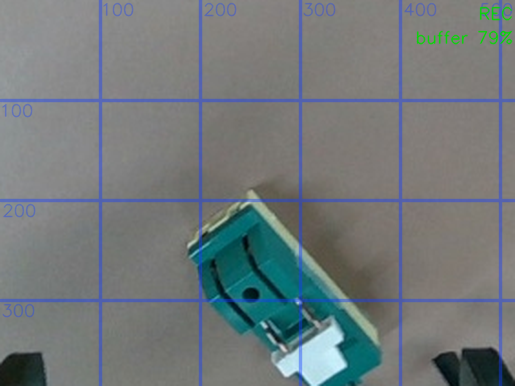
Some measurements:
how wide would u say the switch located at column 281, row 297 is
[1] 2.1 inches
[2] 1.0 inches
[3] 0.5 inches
[1] 2.1 inches
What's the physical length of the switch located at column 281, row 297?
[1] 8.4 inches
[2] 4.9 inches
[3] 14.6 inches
[2] 4.9 inches
